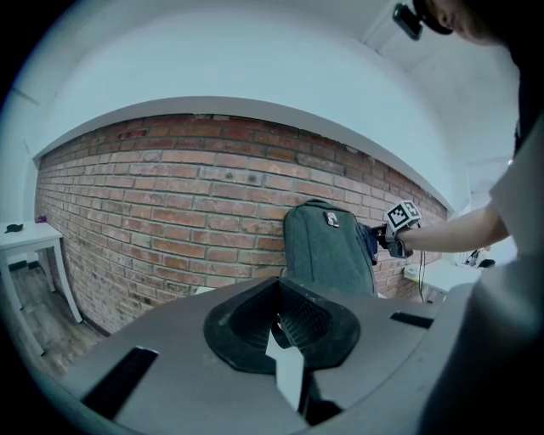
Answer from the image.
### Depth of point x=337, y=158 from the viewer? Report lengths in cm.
51.7 centimetres

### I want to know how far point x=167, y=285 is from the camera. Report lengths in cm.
40.0 centimetres

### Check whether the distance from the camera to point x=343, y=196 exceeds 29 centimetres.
yes

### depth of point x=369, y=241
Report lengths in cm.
35.8 centimetres

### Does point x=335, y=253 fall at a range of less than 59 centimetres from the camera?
yes

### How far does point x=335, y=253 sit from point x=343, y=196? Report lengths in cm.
33.1 centimetres

